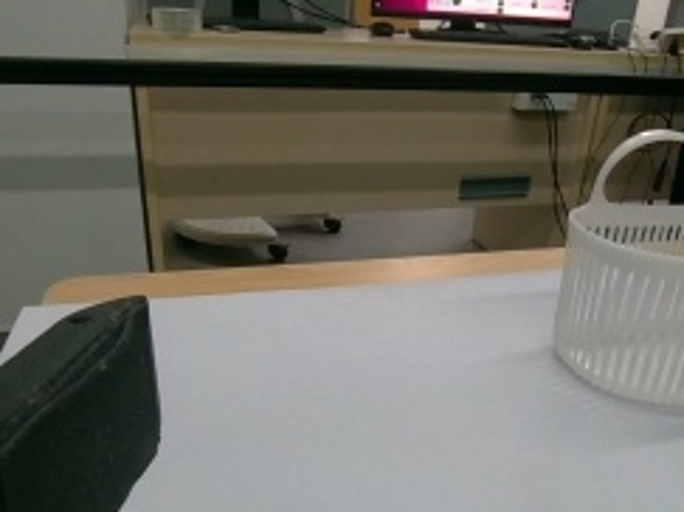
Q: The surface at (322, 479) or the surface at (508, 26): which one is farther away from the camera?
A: the surface at (508, 26)
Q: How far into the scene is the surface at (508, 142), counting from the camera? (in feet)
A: 5.3 ft
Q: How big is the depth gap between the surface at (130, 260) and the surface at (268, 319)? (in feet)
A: 3.3 ft
